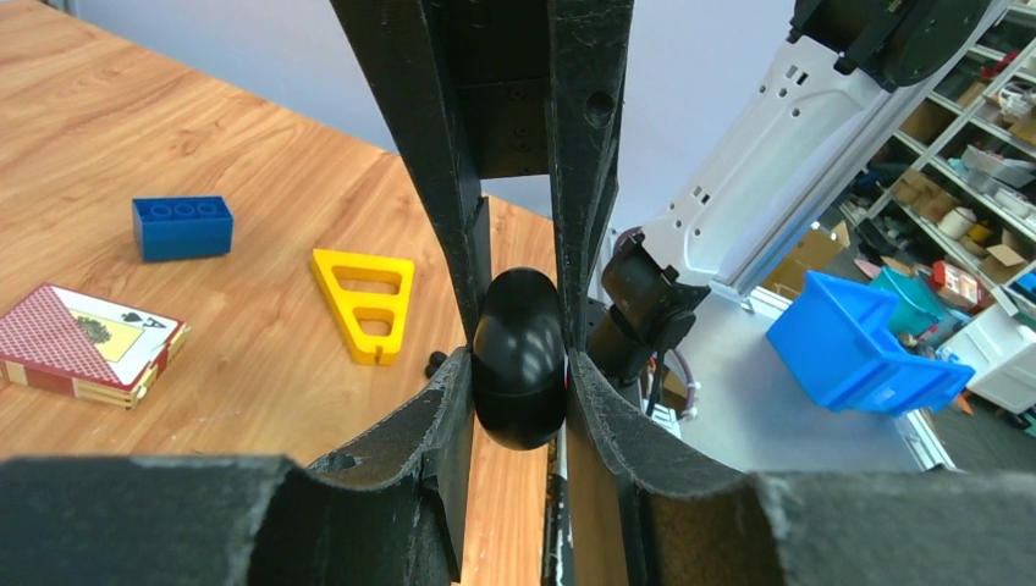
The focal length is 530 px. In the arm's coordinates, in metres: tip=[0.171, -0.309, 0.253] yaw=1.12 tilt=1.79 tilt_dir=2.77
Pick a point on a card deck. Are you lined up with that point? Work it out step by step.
Card deck: at (92, 342)
Going straight down, the gripper lands at: (522, 359)
Offset right in the image ≈ -0.210 m
Offset up in the image ≈ 0.140 m
Image right, in the arm's axes = (cos(yaw), sin(yaw)) = (cos(1.12), sin(1.12)) = (0.436, 0.900)
Image up, in the arm's axes = (-sin(yaw), cos(yaw)) = (-0.900, 0.436)
Move = offset right × image right + offset up × image up = -0.210 × (0.436, 0.900) + 0.140 × (-0.900, 0.436) = (-0.218, -0.128) m
Target = tip + move = (0.171, -0.309) + (-0.218, -0.128) = (-0.047, -0.437) m
Distance to move = √((-0.218)² + (-0.128)²) = 0.253 m
Lined up (within 0.02 m)? 0.253 ≥ 0.02, so no
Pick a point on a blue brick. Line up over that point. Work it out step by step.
Blue brick: at (182, 226)
Going straight down, the gripper lands at: (522, 359)
Offset right in the image ≈ -0.212 m
Offset up in the image ≈ 0.257 m
Image right, in the arm's axes = (cos(yaw), sin(yaw)) = (cos(1.12), sin(1.12)) = (0.436, 0.900)
Image up, in the arm's axes = (-sin(yaw), cos(yaw)) = (-0.900, 0.436)
Move = offset right × image right + offset up × image up = -0.212 × (0.436, 0.900) + 0.257 × (-0.900, 0.436) = (-0.324, -0.079) m
Target = tip + move = (0.171, -0.309) + (-0.324, -0.079) = (-0.153, -0.388) m
Distance to move = √((-0.324)² + (-0.079)²) = 0.333 m
Lined up before the move (within 0.02 m)? 0.333 ≥ 0.02, so no
